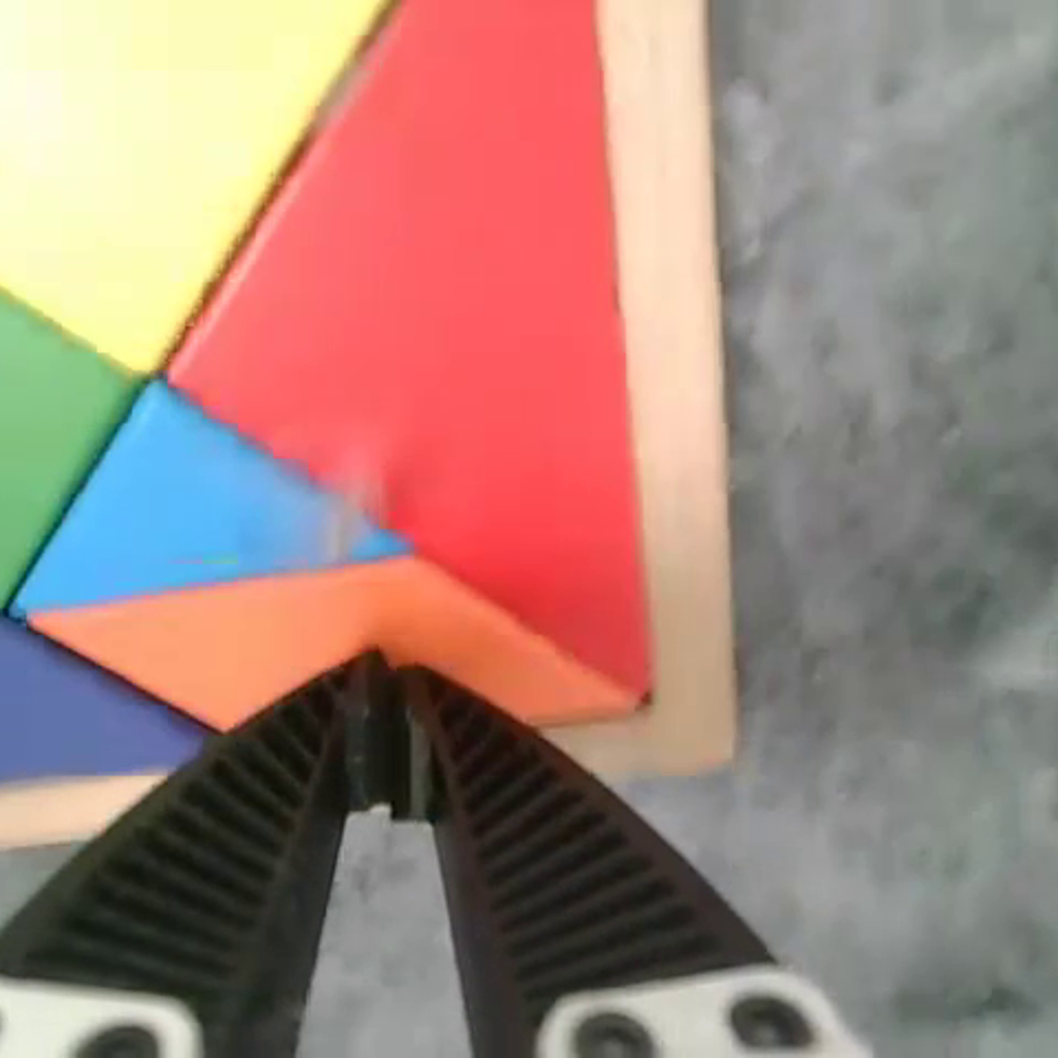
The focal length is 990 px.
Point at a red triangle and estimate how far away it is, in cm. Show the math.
Position in the image: (408, 336)
Opposite edges: (170, 374), (620, 337)
Apparent span = √((620 - 170)² + (374 - 337)²) = 452 px
Physical span ≈ 5.1 cm
Distance = focal length · physical span / apparent span = 990 · 5.1 / 452 = 11.2 cm
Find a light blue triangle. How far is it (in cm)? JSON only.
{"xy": [181, 505], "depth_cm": 11.9}
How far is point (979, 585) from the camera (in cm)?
13.1
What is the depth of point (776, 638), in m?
0.13
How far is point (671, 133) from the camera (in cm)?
10.2
